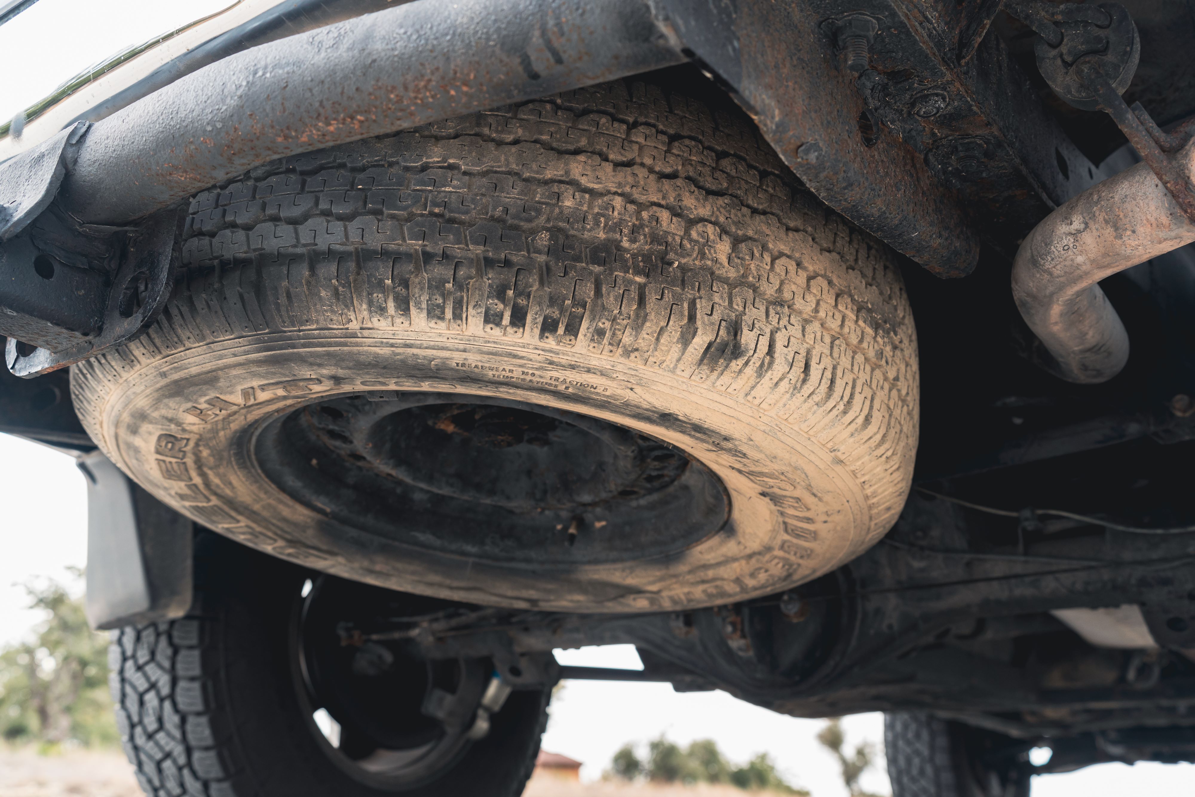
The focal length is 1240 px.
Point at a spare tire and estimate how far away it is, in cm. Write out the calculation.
Position in the image: (526, 362)
Endpoints: (84, 362), (914, 368)
Apparent span = √((914 - 84)² + (368 - 362)²) = 830 px
True span ≈ 73.0 cm
Depth = focal length · true span / apparent span = 1240 · 73.0 / 830 = 109.1 cm
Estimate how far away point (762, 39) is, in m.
0.872
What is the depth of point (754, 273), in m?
1.038
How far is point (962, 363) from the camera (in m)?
1.444
